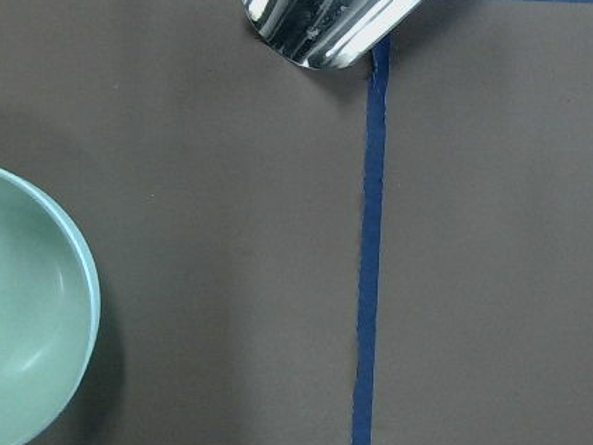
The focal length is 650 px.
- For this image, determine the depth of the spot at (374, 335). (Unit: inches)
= 13.2
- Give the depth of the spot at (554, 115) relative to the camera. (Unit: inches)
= 12.6
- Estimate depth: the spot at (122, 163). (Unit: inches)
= 13.0
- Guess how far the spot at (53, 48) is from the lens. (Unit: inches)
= 12.8
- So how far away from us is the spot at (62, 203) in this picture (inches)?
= 13.2
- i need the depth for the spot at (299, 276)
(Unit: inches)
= 13.1
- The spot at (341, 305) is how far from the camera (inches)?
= 13.2
